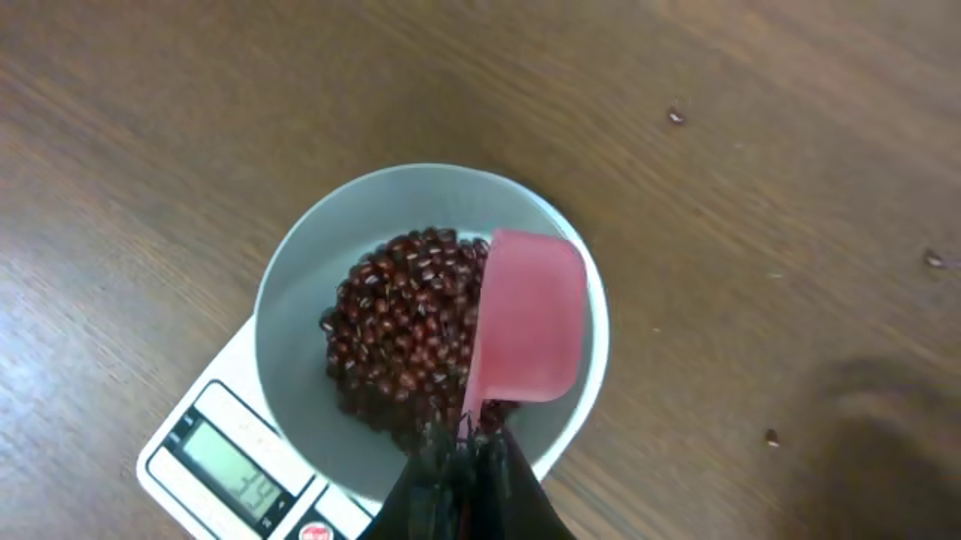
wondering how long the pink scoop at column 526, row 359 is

Around 1.6 inches

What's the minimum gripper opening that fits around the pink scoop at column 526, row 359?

Around 1.0 inches

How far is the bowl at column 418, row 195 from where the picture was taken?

Around 7.6 inches

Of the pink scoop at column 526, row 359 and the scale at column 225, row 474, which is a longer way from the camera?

The scale

